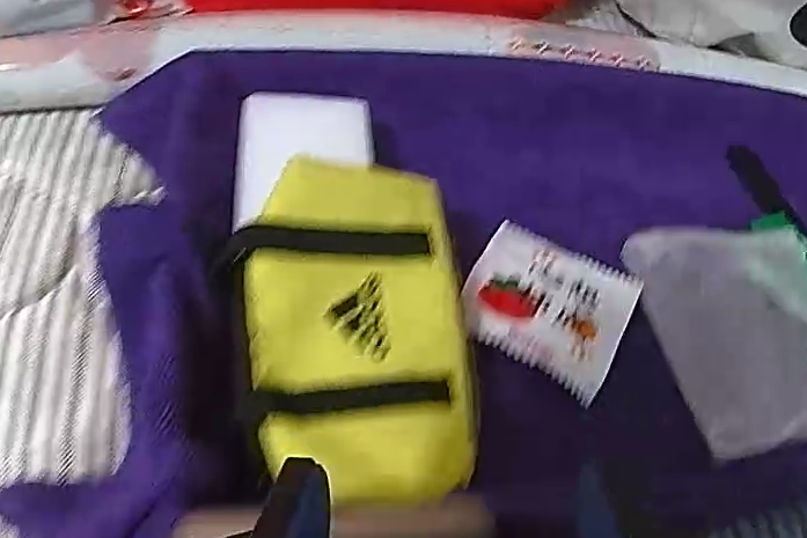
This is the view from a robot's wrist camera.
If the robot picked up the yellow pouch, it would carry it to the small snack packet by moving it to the right in the frame.
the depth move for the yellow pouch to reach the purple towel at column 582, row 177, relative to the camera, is farther
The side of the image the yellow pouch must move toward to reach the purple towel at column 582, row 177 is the right.
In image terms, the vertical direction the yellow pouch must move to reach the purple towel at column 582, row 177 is up.
